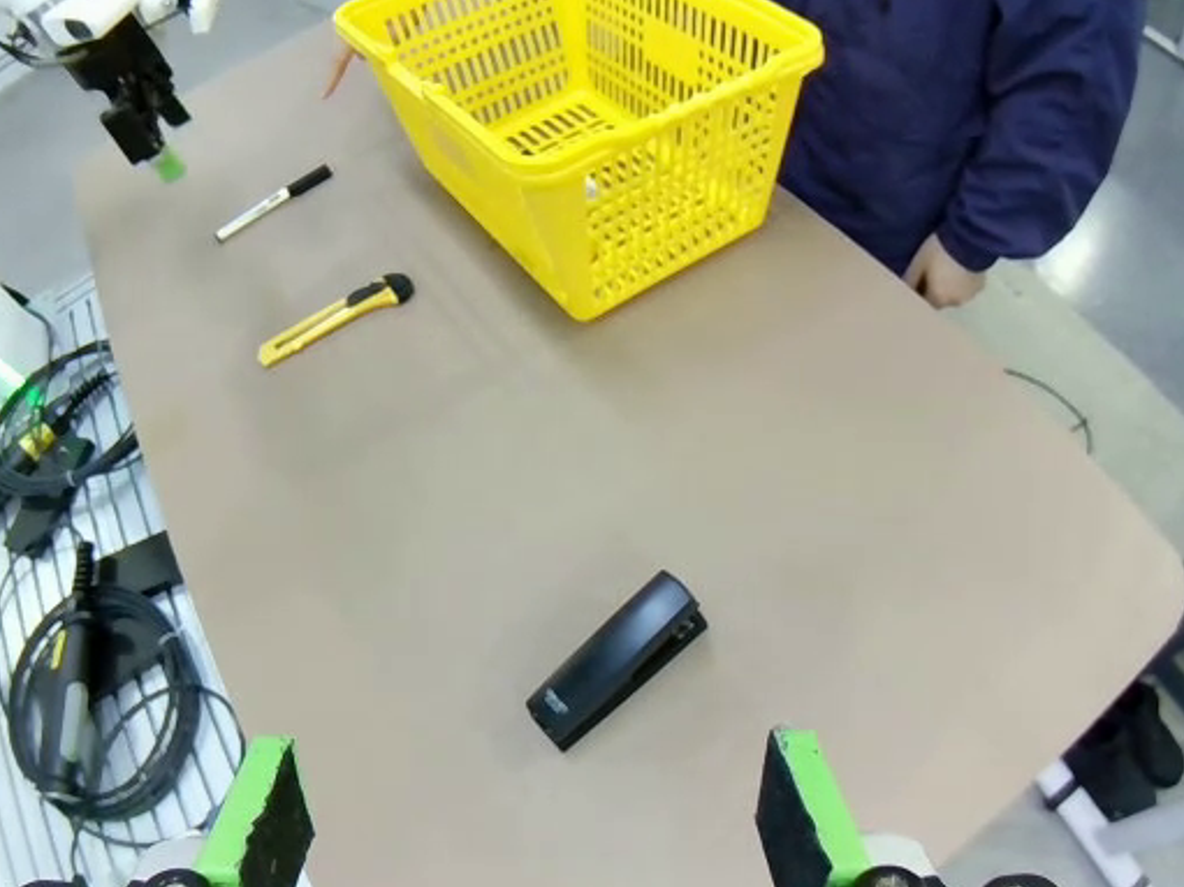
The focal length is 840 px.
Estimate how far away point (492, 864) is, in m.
0.46
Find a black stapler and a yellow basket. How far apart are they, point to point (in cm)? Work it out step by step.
Black stapler: at (617, 656), depth ≈ 45.9 cm
Yellow basket: at (594, 100), depth ≈ 78.6 cm
Difference in the image plane ≈ 48.6 cm
Depth difference = 78.6 − 45.9 = 32.7 cm
Distance = √(difference in the image plane² + depth difference²) = √(48.6² + 32.7²) = 58.6 cm
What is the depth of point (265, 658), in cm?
55.1
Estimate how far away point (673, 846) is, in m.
0.44
